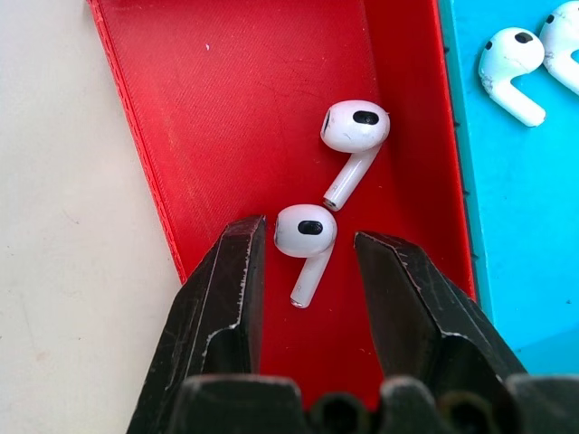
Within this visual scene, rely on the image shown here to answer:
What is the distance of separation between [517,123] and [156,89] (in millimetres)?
112

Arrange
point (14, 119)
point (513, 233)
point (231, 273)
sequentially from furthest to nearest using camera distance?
1. point (513, 233)
2. point (14, 119)
3. point (231, 273)

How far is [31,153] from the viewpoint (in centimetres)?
9.7

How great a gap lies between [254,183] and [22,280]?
0.072 m

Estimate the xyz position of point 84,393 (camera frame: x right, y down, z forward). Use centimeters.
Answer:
(-6.1, 5.4, 10.7)

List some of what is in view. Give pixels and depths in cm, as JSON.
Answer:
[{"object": "shallow red-and-blue tray", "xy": [227, 99], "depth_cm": 10.0}]

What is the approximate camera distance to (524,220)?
12.1 centimetres

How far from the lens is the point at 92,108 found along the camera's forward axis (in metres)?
0.097

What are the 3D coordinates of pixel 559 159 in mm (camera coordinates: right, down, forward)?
(93, -19, 120)

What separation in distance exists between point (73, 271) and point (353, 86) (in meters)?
0.098

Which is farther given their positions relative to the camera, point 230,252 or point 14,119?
point 14,119

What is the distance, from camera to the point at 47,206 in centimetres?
9.9

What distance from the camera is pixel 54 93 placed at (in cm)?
9.6

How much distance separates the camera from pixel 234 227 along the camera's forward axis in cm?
8.9

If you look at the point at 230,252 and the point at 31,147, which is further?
the point at 31,147

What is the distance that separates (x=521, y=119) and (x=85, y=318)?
14.8cm

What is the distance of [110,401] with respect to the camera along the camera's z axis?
0.109 metres

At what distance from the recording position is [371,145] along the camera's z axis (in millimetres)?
99
